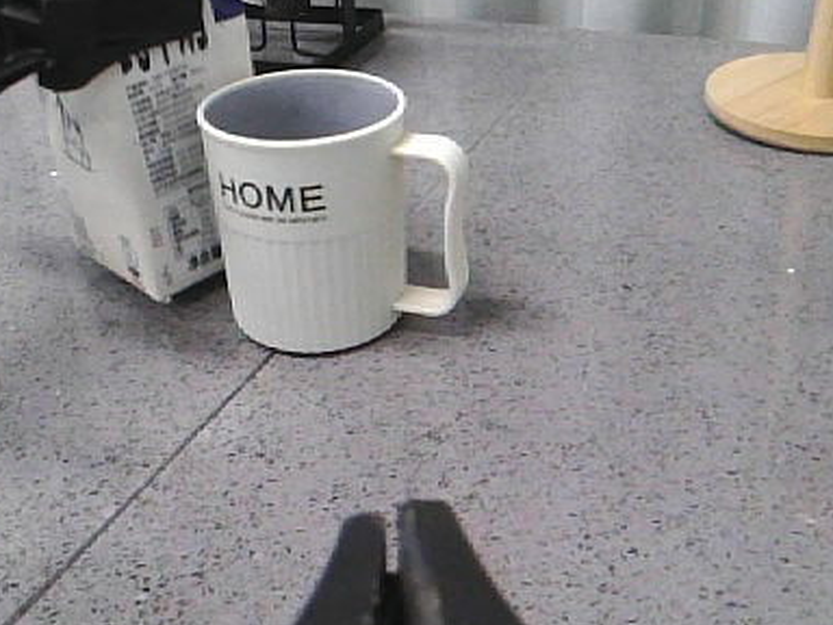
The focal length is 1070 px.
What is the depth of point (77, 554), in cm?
35.0
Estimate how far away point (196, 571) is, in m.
0.34
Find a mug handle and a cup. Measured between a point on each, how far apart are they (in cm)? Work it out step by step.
Mug handle: at (421, 146), depth: about 41.3 cm
Cup: at (306, 146), depth: about 39.1 cm
Offset across the image: about 4.3 cm
Depth offset = 41.3 - 39.1 = 2.2 cm
Total distance = sqrt(offset across the image^2 + depth offset^2) = sqrt(4.3^2 + 2.2^2) = 4.8 cm
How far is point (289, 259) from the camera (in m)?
0.42
